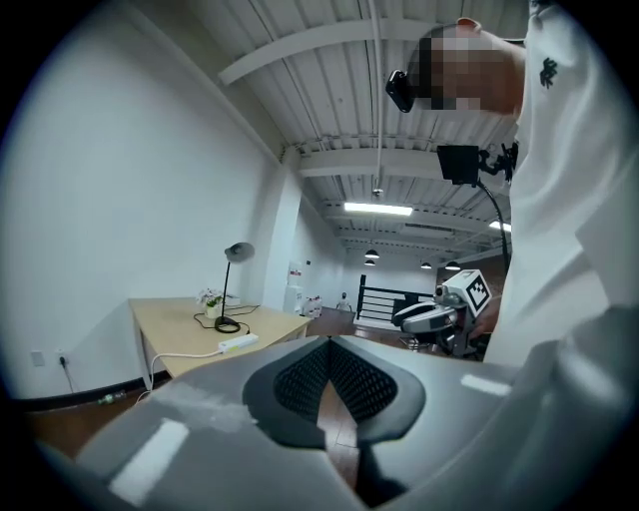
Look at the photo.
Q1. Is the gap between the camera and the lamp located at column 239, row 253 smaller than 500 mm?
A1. No

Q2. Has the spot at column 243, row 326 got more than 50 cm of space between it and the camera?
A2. Yes

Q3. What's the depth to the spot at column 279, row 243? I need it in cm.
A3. 187.4 cm.

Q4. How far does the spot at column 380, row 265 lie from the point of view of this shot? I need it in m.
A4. Maybe 4.645 m.

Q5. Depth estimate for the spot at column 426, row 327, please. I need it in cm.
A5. Approximately 20.9 cm.

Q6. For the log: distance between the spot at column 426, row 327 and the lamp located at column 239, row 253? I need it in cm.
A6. Around 84.2 cm.

